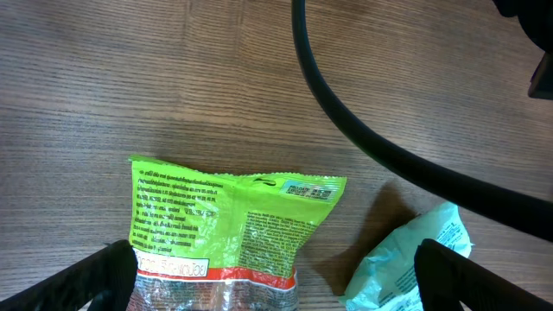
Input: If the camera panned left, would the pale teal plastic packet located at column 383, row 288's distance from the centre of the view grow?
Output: Yes
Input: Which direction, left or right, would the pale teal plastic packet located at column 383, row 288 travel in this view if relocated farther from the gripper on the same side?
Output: Right
